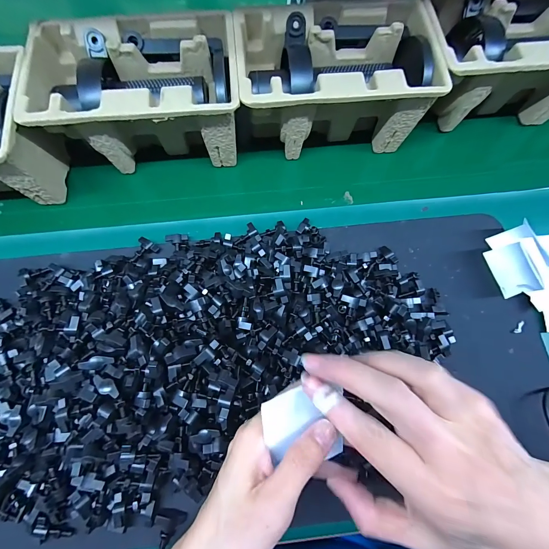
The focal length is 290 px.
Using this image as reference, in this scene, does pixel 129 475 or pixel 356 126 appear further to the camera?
pixel 356 126

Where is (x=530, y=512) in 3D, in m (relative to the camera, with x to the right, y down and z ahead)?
(0.129, 0.120, 0.147)

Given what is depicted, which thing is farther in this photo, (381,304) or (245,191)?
(245,191)

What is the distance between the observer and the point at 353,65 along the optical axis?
361 millimetres

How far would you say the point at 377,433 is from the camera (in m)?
0.149

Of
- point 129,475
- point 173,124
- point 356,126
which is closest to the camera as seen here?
point 129,475

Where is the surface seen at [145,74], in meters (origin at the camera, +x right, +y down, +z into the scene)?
(-0.155, -0.240, 0.342)

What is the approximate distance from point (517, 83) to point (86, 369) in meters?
0.594

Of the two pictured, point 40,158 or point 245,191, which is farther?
point 245,191

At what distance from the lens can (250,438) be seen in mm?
177

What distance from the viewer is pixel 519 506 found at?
146mm

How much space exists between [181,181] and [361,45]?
29.3 centimetres

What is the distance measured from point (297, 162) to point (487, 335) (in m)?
0.329

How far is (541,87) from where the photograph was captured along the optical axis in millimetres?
393

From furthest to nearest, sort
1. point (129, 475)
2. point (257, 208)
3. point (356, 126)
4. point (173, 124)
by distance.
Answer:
point (257, 208) → point (356, 126) → point (173, 124) → point (129, 475)

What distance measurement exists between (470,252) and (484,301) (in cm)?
6.3

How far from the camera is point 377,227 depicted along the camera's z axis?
0.363 metres

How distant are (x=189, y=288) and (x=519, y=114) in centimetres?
52.6

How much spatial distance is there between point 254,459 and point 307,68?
37.1 cm

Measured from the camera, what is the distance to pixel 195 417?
25.3 centimetres

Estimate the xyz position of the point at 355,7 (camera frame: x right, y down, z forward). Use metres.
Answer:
(0.095, -0.317, 0.343)

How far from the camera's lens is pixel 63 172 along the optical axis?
0.369 m

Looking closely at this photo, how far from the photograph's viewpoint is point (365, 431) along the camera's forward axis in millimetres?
150
